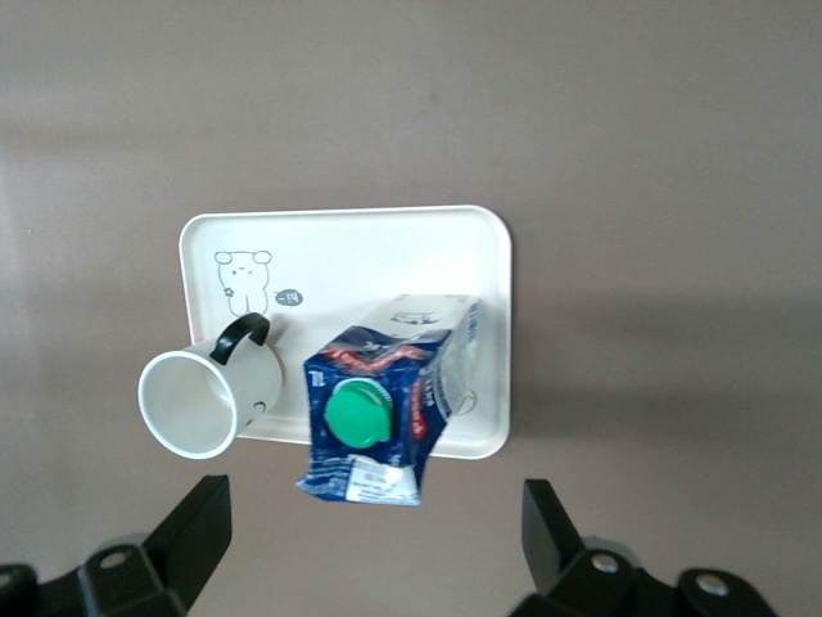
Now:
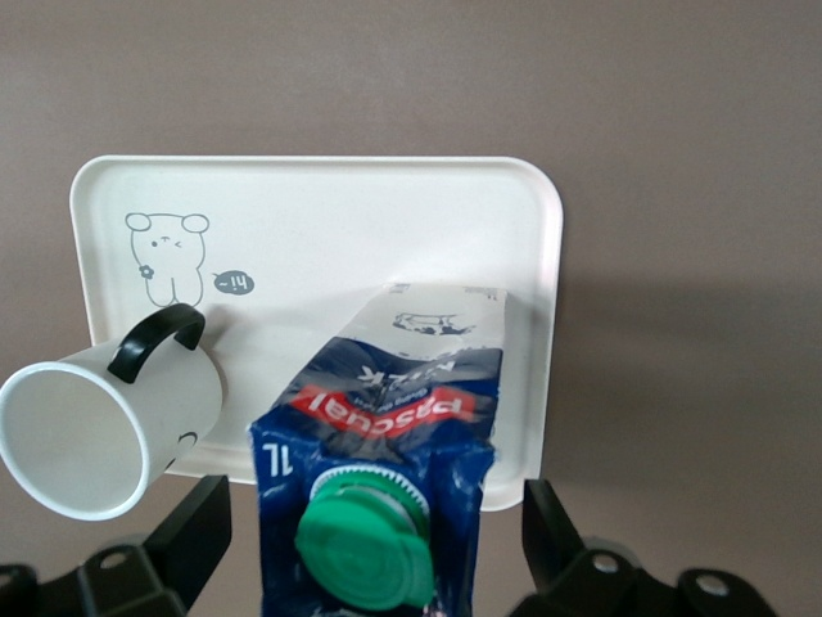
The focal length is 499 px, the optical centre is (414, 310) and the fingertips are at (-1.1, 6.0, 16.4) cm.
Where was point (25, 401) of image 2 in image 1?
[158, 378]
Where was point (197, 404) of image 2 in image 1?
[265, 382]
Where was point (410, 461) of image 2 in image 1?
[380, 376]
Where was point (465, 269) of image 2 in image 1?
[448, 283]
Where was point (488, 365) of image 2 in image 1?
[438, 337]
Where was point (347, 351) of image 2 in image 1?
[358, 333]
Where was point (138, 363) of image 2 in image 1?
[228, 352]
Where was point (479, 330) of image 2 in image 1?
[444, 320]
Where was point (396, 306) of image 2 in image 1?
[396, 308]
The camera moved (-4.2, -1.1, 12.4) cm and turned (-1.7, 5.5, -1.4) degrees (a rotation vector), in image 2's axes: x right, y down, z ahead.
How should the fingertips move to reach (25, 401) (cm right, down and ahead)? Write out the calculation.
Match in image 1: (158, 378)
Lens distortion: small
With the camera's turn undone = (158, 378) rotated by (1.7, -5.5, 1.4) degrees = (94, 359)
Parallax in x = 94 − 25 = 69 px
Pixels from centre = 94 − 414 = -320 px
Depth = (focal length × move right − pixels from centre × move ahead) / parallax = (499 × (-4.2) − (-320) × 12.4) / 69 = (-2095.8 − (-3968)) / 69 = 1872.2 / 69 = 27.1 cm
Right of the camera ≈ -21.4 cm
Down from the camera ≈ 5.0 cm
Offset = (right, down, depth) − fingertips = (-21.4, 5.0, 27.1) − (-1.1, 6.0, 16.4) = (-20.3, -1.0, 10.7) cm
Would closing now pinch that exact spot? no
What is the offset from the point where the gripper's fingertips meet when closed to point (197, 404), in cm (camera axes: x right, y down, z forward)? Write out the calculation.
Match in image 1: (265, 382)
Lens distortion: small
With the camera's turn undone = (265, 382) rotated by (1.7, -5.5, 1.4) degrees = (210, 365)
Parallax in y = 365 − 404 = -39 px
Pixels from centre = 365 − 310 = 55 px
Depth = (focal length × move down − pixels from centre × move ahead) / parallax = (499 × (-1.1) − 55 × 12.4) / (-39) = (-548.9 − 682) / (-39) = -1230.9 / (-39) = 31.6 cm
Right of the camera = (x − centre x) × depth / focal length = (197 − 414) × 31.6 / 499 = -13.7 cm
Down from the camera = (y − centre y) × depth / focal length = (404 − 310) × 31.6 / 499 = 6.0 cm
Offset = (right, down, depth) − fingertips = (-13.7, 6.0, 31.6) − (-1.1, 6.0, 16.4) = (-12.6, 0.0, 15.2) cm
Would closing now pinch that exact spot? no
